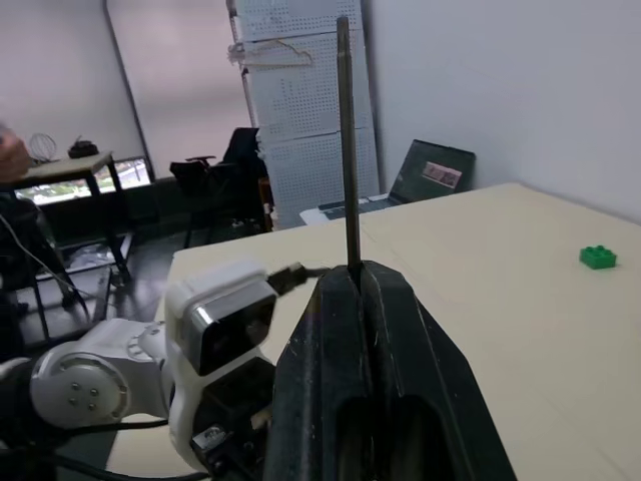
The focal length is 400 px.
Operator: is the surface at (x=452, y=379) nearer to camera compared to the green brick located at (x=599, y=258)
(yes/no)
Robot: Yes.
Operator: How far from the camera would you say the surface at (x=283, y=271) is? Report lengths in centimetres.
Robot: Roughly 21cm.
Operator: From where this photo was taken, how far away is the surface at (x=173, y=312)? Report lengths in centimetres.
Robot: Roughly 18cm.
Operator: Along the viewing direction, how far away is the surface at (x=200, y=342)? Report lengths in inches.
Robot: Roughly 7in.
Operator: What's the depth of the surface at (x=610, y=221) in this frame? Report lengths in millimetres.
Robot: Roughly 625mm.
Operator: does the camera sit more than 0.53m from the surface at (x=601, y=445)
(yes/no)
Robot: No.
